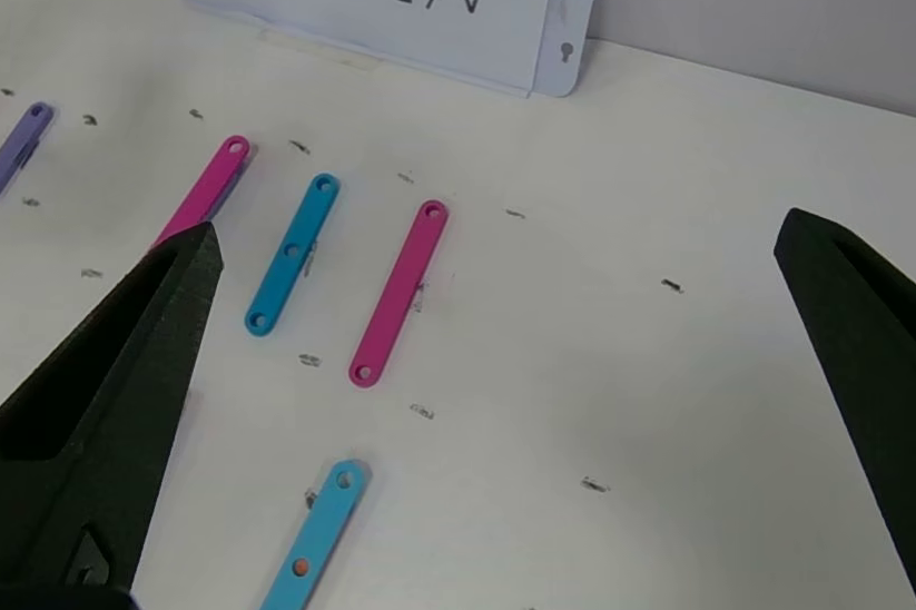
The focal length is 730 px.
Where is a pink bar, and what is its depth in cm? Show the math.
Location: (390, 313)
Opposite edges: (358, 386), (439, 202)
Apparent span = √((439 - 358)² + (386 - 202)²) = 201 px
True span ≈ 12.9 cm
Depth = focal length · true span / apparent span = 730 · 12.9 / 201 = 46.9 cm
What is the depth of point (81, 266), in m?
0.49
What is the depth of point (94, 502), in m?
0.09
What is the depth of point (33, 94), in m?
0.56
